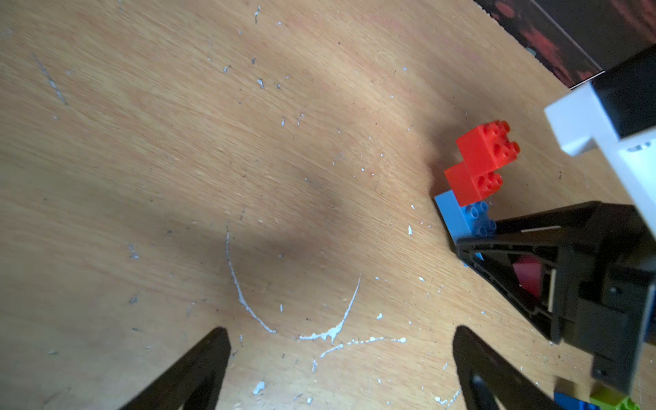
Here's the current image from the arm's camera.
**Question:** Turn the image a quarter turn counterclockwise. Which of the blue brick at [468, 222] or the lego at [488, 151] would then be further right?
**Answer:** the blue brick

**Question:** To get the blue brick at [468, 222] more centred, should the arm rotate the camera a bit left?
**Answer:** no

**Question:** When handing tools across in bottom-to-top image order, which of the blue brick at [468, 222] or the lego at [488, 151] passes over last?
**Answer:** the lego

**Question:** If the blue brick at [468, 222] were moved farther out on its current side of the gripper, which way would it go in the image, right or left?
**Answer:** right

